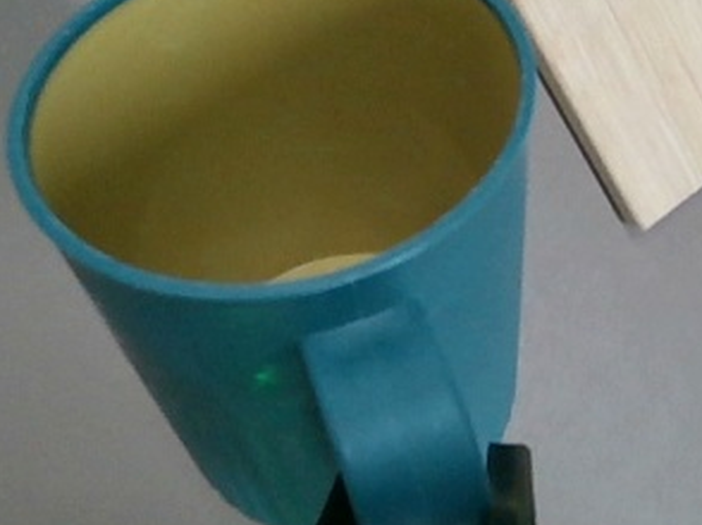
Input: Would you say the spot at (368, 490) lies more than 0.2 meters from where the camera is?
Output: No.
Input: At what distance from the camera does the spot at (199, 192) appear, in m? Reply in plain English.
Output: The estimated depth of the spot at (199, 192) from the camera is 0.189 meters.
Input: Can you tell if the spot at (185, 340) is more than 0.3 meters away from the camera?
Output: No.
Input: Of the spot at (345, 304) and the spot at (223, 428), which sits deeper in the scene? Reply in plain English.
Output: Between the spot at (223, 428) and the spot at (345, 304), the one that lies farther from the camera is the spot at (223, 428).
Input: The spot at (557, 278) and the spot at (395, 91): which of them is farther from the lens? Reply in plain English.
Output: Measured from the camera, the farther of the spot at (557, 278) and the spot at (395, 91) is the spot at (557, 278).
